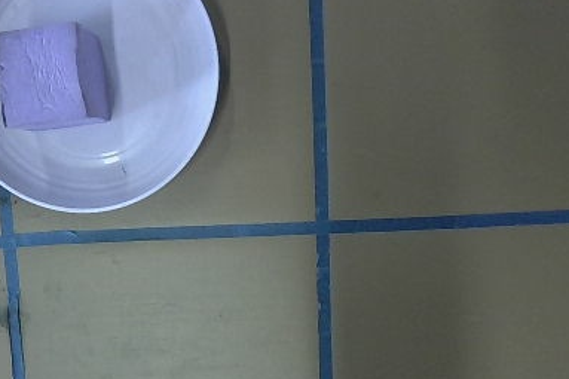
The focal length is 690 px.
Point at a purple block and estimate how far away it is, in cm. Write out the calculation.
Pixel: (51, 66)
Opposite edges: (0, 83), (105, 69)
Apparent size = sqrt((105 - 0)**2 + (83 - 69)**2) = 106 px
Real size ~ 7.4 cm
Depth = focal length * real size / apparent size = 690 * 7.4 / 106 = 48.2 cm
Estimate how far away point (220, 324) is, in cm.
53.0
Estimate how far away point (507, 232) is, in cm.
50.8
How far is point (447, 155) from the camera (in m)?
0.504
